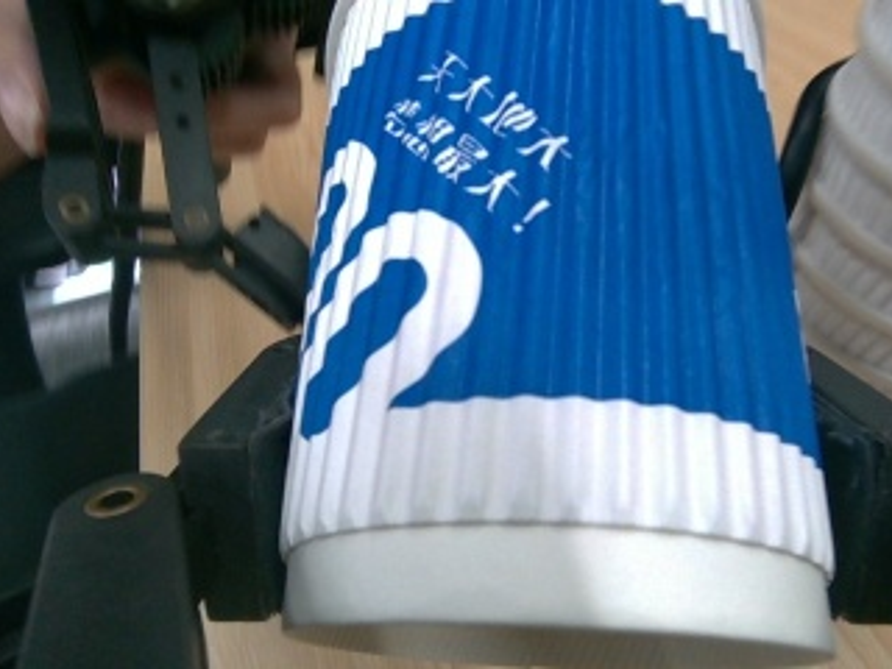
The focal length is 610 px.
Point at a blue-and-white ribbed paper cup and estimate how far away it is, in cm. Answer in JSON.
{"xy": [547, 321], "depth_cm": 5.9}
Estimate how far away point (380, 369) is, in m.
0.062
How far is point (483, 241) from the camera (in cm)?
6.3
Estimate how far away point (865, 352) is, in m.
0.137
